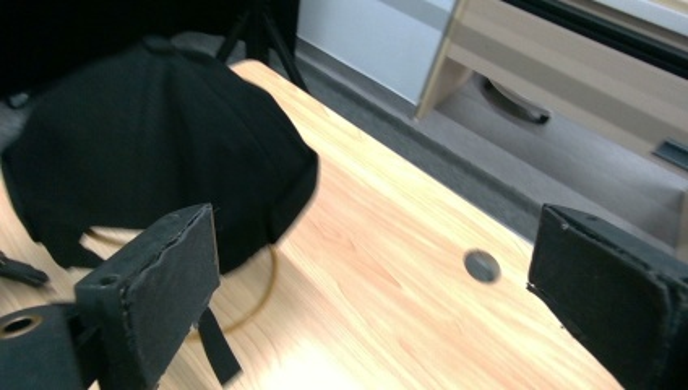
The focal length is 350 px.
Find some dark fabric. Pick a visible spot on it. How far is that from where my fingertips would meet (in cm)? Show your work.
Where the fingertips would meet: at (371, 215), depth ≈ 11.2 cm
Dark fabric: at (156, 137), depth ≈ 19.2 cm
Forward = object depth - fingertip depth = 19.2 - 11.2 = 8.0 cm
Right of the fingertips ≈ -11.1 cm
Down from the fingertips ≈ -3.8 cm
Distance = sqrt(forward^2 + right^2 + down^2) = sqrt(8.0^2 + (-11.1)^2 + (-3.8)^2) = 14.2 cm
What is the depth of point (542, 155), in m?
1.64
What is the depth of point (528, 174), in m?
1.53
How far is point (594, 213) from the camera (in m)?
1.44
